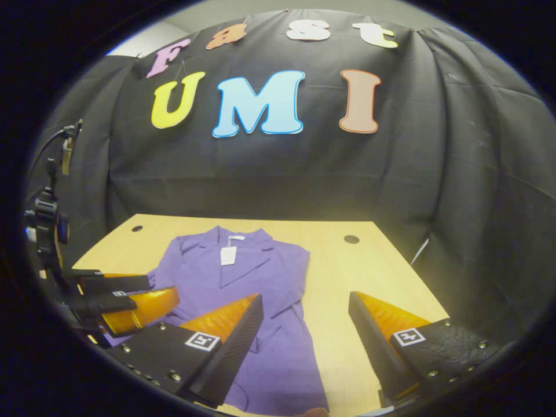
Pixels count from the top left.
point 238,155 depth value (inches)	26
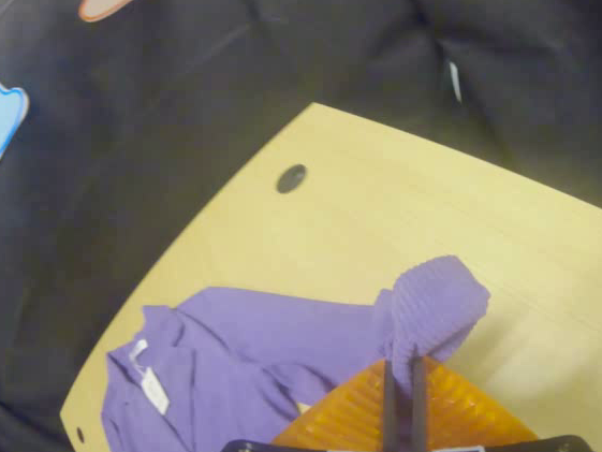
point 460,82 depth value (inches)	20
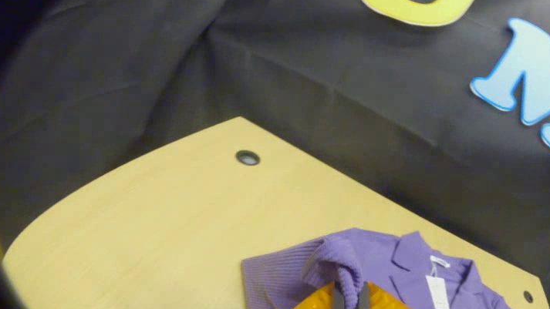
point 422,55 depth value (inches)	20
